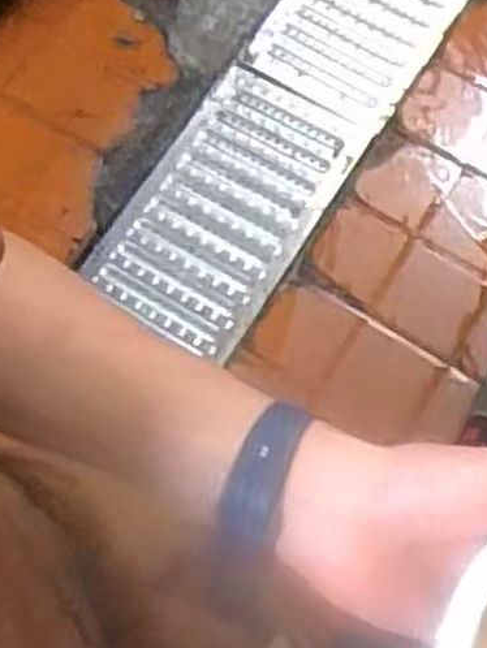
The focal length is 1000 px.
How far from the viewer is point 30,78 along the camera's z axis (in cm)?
179.8

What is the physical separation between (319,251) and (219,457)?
125.3 centimetres

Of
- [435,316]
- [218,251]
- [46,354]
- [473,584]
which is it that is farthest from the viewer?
[218,251]

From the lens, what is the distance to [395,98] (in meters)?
1.725

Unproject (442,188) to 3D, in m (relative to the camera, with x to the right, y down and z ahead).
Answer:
(0.330, -0.225, 1.631)

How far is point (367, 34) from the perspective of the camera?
1.790 meters

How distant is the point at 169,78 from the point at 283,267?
16.75 inches

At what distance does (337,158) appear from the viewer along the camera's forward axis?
1702 mm

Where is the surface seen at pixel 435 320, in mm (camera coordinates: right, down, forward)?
(299, -5, 1548)

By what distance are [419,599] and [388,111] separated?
1.416 meters

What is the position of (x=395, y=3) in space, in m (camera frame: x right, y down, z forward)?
(0.283, -0.603, 1.806)

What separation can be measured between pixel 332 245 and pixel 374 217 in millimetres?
83

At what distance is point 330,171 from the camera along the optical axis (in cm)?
169.8

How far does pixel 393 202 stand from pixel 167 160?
41.1 cm

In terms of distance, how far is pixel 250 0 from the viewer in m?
1.812

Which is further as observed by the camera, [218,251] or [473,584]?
[218,251]

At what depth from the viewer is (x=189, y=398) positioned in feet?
1.396

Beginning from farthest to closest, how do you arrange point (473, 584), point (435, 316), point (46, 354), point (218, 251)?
point (218, 251) > point (435, 316) > point (46, 354) > point (473, 584)

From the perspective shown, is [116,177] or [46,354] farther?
[116,177]

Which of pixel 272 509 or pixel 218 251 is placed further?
pixel 218 251

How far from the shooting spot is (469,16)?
1741 mm

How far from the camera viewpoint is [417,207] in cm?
163.5

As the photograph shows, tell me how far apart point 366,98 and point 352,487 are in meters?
1.444
